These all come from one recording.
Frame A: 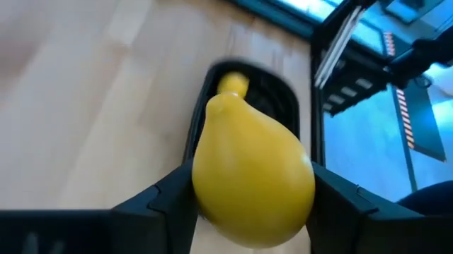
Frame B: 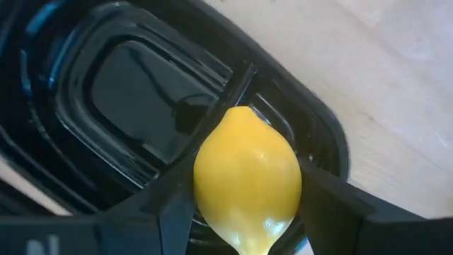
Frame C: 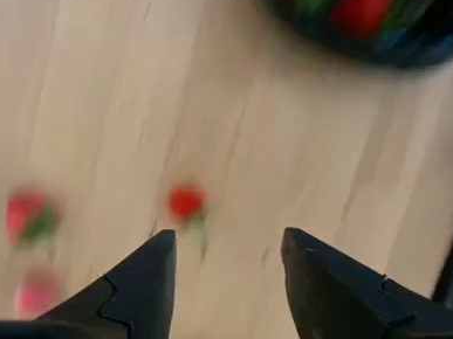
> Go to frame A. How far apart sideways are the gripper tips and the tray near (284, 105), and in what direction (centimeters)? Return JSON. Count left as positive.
{"left_cm": -7.8}
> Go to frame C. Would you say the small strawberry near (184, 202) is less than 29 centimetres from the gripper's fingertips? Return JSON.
{"result": true}
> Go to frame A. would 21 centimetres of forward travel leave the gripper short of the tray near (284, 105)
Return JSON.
{"result": true}
